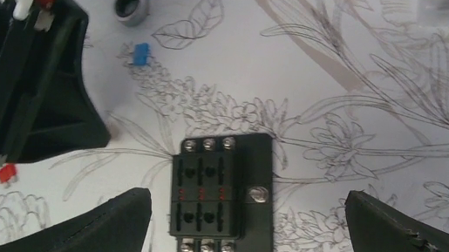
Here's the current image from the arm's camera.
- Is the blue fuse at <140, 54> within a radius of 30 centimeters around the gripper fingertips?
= yes
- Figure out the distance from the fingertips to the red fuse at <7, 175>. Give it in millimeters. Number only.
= 277
